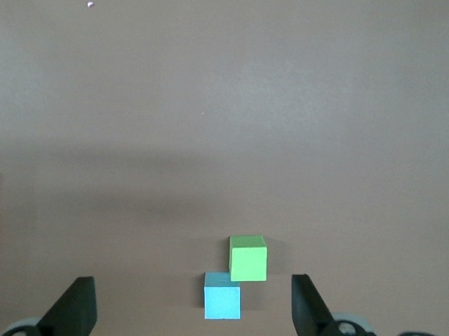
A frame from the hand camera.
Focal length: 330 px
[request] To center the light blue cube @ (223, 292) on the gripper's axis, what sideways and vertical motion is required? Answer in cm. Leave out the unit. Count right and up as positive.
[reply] (3, -21)
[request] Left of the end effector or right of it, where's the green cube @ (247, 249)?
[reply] right
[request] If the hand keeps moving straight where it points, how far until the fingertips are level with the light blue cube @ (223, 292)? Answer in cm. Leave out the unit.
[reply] 38
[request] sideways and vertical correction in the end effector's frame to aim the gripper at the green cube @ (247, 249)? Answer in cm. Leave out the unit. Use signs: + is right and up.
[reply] (7, -14)
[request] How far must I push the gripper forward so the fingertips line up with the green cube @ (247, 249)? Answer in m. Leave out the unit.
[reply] 0.38
